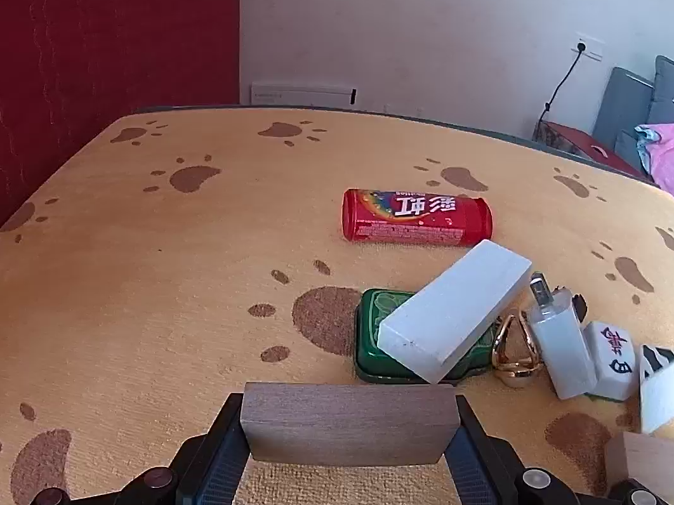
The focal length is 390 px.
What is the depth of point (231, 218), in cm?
24.3
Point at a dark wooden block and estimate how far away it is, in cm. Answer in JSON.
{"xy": [349, 423], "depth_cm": 10.0}
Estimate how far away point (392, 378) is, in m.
0.163
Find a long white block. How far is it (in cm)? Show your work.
Position in the image: (455, 311)
Opposite edges: (430, 282), (484, 332)
Size in pixels = √((484 - 430)² + (332 - 282)²) = 74 px
Real size ≈ 3.1 cm
Depth = focal length · real size / size in pixels = 390 · 3.1 / 74 = 16.3 cm
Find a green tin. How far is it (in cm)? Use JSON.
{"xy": [369, 338], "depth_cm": 16.2}
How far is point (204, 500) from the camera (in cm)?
7.1
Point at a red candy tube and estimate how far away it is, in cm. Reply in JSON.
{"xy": [417, 217], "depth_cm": 22.0}
